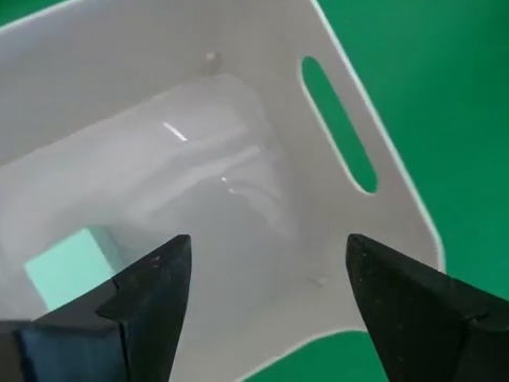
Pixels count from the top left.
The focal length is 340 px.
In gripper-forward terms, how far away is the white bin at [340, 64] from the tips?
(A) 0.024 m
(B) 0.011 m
A
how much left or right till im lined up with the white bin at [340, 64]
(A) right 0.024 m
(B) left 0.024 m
A
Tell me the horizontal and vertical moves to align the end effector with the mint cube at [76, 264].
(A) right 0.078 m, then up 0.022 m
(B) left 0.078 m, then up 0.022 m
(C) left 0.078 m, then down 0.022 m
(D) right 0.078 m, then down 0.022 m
C
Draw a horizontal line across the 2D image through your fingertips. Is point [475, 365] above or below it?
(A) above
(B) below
B
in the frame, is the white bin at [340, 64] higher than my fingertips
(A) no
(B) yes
B
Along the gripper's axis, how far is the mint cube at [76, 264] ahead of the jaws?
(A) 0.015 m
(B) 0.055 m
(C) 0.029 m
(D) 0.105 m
C
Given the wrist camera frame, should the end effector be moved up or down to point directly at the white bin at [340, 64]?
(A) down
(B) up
B
